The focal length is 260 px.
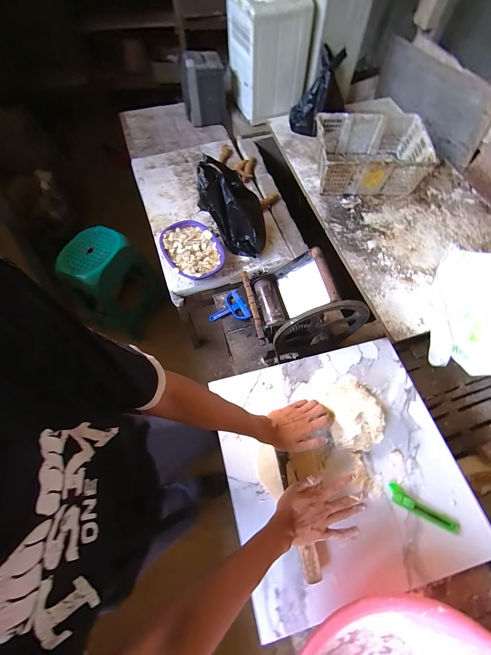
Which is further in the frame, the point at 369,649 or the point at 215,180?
the point at 215,180

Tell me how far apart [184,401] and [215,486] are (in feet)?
3.459

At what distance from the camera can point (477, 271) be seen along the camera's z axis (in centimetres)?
90.6

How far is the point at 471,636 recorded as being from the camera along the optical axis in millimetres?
345

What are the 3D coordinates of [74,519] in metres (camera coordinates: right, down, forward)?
(-0.195, 0.221, 0.284)

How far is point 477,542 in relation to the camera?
0.475 metres

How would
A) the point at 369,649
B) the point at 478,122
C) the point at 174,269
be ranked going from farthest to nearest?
the point at 478,122 → the point at 174,269 → the point at 369,649

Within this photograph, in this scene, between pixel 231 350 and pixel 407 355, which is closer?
pixel 231 350

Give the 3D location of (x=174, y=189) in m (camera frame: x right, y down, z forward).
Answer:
(-0.343, -0.662, 1.353)

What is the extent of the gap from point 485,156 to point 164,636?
1.884m

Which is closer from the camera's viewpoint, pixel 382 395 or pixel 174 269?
pixel 382 395

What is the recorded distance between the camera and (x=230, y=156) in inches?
57.85

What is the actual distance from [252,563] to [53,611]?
25.6cm

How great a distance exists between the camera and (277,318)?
2.350 ft

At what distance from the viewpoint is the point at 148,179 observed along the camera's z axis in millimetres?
1391

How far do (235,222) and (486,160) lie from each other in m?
1.198

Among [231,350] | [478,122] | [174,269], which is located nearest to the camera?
[231,350]

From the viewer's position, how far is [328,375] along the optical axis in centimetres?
64.7

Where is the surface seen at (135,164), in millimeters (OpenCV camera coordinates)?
(-581, -848, 1483)

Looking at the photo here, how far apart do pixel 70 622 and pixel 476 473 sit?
3.805ft

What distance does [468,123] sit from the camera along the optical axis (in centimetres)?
124.6

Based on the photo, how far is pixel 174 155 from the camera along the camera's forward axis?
1.491 m

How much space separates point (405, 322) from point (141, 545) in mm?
1034
